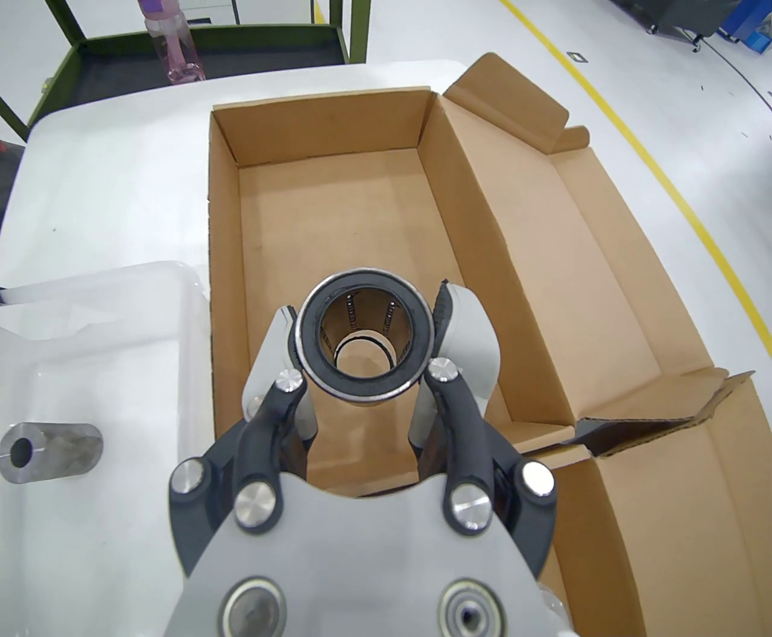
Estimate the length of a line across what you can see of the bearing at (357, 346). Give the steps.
Actual size ≈ 5.0 cm
Endpoints: (332, 395), (395, 275)
Size in pixels = √((395 - 332)² + (395 - 275)²) = 136 px
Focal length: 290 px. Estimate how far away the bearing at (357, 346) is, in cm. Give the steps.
Distance from the camera = focal length × actual size / size in pixels = 290 × 5.0 / 136 = 10.7 cm
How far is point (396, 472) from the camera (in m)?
0.166
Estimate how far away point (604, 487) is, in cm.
16.0
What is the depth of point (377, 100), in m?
0.274
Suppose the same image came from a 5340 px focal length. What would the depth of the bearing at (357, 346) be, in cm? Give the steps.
Distance from the camera = focal length × actual size / size in pixels = 5340 × 5.0 / 136 = 196.3 cm
